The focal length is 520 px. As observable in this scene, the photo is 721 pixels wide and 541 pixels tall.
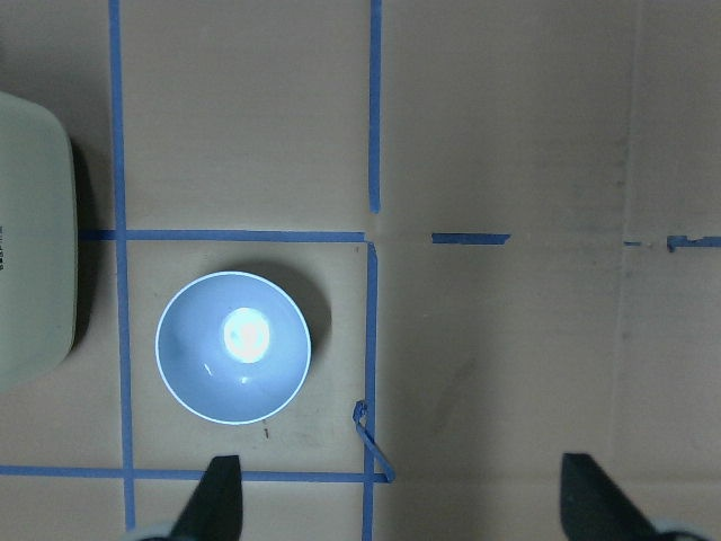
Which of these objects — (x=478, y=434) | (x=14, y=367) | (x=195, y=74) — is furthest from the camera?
(x=478, y=434)

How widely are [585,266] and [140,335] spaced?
0.422m

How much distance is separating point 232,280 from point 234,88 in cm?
17.3

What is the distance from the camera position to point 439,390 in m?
0.497

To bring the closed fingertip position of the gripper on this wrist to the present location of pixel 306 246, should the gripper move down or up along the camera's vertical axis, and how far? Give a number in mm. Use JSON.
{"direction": "up", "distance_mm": 82}

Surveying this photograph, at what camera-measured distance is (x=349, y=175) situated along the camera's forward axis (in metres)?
0.477

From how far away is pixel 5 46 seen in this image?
46.8 cm

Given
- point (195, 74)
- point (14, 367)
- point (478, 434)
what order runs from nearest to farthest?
point (14, 367) → point (195, 74) → point (478, 434)

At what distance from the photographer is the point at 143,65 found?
46.9 cm

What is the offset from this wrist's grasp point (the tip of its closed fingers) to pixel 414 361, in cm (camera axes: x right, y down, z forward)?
(3.5, 2.6, 33.4)

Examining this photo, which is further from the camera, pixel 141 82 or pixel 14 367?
pixel 141 82

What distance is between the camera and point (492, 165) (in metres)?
0.475

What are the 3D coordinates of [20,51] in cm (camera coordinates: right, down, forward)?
(-30.9, -20.0, 46.8)

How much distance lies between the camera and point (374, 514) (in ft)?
1.673

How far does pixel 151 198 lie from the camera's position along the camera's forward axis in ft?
1.580

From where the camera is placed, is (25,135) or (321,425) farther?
(321,425)

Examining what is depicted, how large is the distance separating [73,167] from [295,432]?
32.1 cm

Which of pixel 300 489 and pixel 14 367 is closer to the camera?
pixel 14 367

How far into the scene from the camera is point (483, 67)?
467 mm

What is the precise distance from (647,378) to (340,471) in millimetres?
305

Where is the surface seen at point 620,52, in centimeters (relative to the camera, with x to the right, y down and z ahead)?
(22.9, -19.6, 46.5)

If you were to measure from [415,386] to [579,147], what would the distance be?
26.7cm

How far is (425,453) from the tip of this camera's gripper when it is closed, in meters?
0.365

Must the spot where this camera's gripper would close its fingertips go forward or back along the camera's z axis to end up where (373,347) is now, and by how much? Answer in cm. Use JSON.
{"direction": "forward", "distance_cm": 33.4}

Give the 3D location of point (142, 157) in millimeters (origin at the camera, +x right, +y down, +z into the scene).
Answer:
(-202, -106, 477)

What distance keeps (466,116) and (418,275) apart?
15.0 cm

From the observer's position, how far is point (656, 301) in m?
0.486
